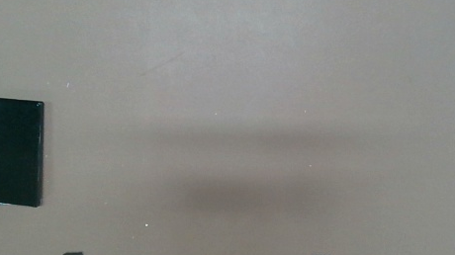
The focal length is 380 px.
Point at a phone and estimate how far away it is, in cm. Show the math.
Position in the image: (17, 119)
Edge pixels: (16, 203), (18, 100)
Apparent size = sqrt((18 - 16)**2 + (203 - 100)**2) = 103 px
True size ~ 15.5 cm
Depth = focal length * true size / apparent size = 380 * 15.5 / 103 = 57.2 cm
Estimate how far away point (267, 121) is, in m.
0.549
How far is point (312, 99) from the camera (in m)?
0.543
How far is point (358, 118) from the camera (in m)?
0.546
